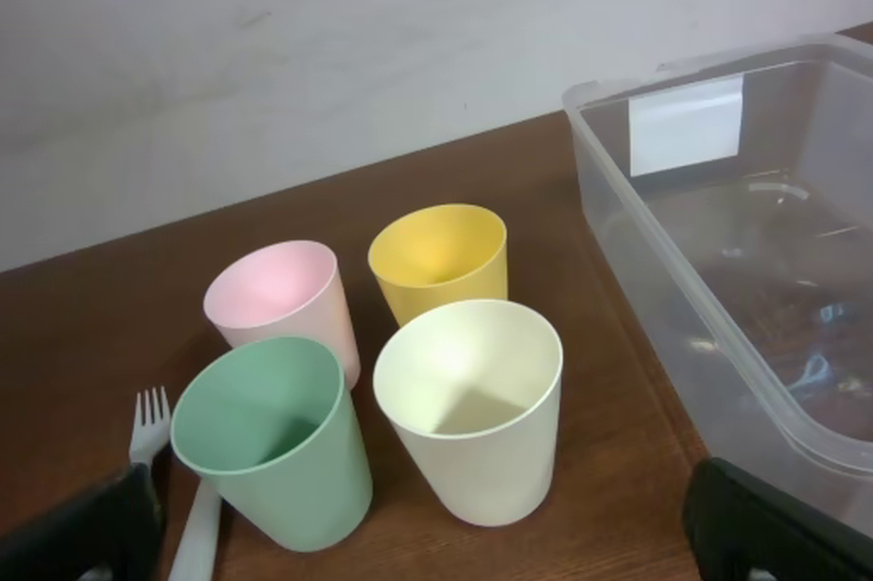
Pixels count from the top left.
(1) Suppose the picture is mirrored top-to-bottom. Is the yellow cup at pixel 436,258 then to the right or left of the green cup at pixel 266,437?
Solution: right
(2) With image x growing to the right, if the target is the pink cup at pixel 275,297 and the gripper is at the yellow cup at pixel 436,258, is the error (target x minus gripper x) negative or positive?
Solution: negative
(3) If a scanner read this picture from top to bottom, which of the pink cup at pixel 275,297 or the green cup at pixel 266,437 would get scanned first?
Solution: the pink cup
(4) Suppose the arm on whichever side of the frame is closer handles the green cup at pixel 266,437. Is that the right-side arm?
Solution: no
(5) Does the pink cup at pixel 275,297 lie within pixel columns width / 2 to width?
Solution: no
